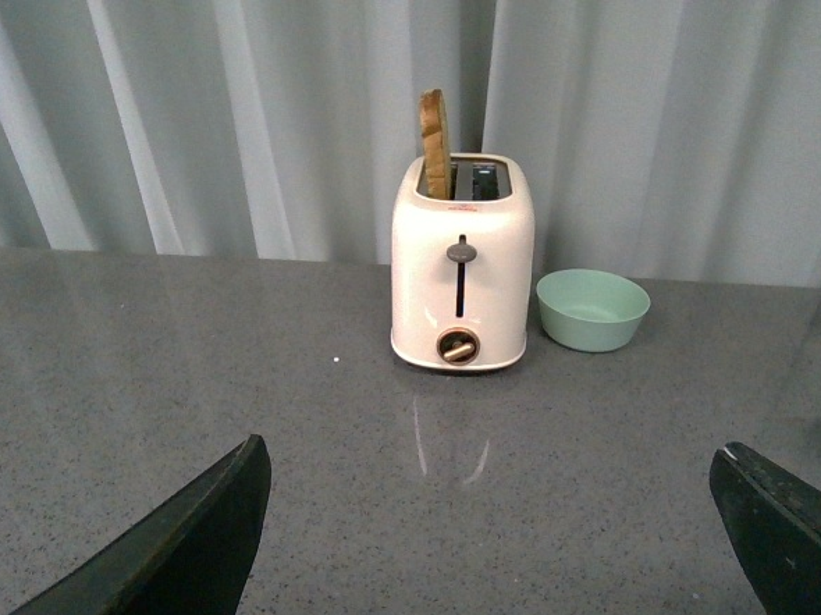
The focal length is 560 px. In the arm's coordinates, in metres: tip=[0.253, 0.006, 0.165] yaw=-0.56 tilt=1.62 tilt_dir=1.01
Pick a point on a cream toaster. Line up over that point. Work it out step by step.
Cream toaster: at (459, 249)
Going straight down, the gripper lands: below the picture
Gap right in the picture ≈ 0.015 m
Gap up in the picture ≈ 0.353 m
Picture right, in the arm's axes = (cos(yaw), sin(yaw)) = (cos(-0.56), sin(-0.56)) = (0.847, -0.531)
Picture up, in the arm's axes = (-sin(yaw), cos(yaw)) = (0.531, 0.847)
Move = gap right × picture right + gap up × picture up = 0.015 × (0.847, -0.531) + 0.353 × (0.531, 0.847) = (0.200, 0.291) m
Goal = tip + move = (0.253, 0.006) + (0.200, 0.291) = (0.453, 0.297) m
Length of the move = √(0.200² + 0.291²) = 0.353 m
Already lined up (within 0.02 m)? 0.353 ≥ 0.02, so no
